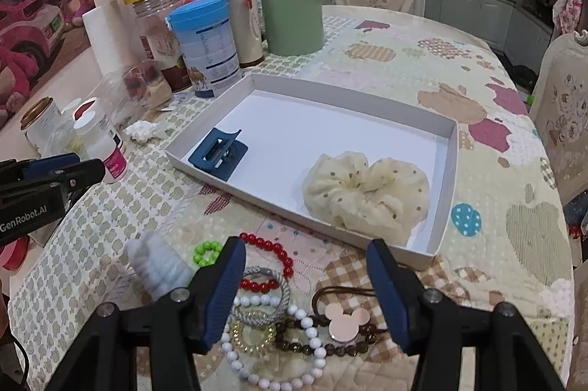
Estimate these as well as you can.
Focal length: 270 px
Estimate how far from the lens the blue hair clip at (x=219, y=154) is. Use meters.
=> It's about 0.308 meters away.
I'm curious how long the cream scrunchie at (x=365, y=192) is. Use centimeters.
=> close to 13.1 centimeters
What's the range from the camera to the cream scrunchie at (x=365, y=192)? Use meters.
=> 0.255 meters from the camera.
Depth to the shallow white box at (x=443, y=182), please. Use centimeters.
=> About 28.1 centimeters.
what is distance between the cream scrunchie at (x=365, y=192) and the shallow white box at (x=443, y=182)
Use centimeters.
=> ~10.7 centimeters
